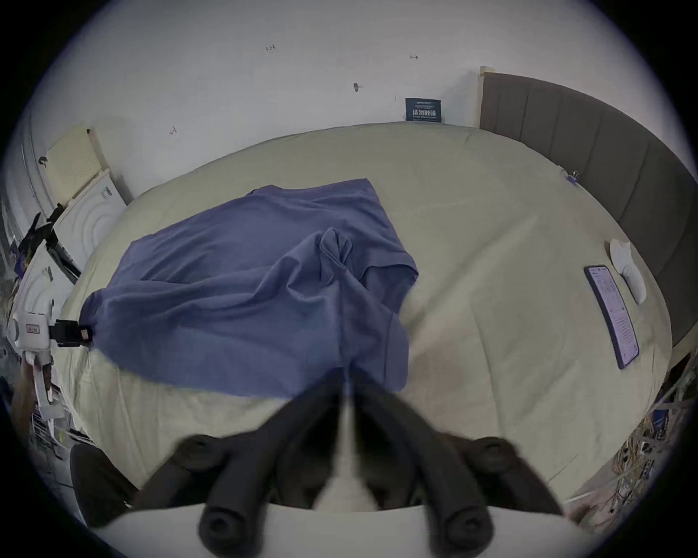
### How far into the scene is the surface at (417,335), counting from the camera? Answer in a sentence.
It's 0.16 metres away.

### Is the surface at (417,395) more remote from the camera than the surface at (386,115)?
no

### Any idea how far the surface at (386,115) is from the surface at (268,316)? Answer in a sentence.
They're about 1.01 metres apart.

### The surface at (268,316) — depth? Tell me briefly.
Maybe 0.18 metres.

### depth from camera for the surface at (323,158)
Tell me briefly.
Close to 0.45 metres.

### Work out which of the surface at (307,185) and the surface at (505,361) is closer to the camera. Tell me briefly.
The surface at (505,361), I think.

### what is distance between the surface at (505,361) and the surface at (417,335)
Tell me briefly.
About 0.09 metres, straight-line.

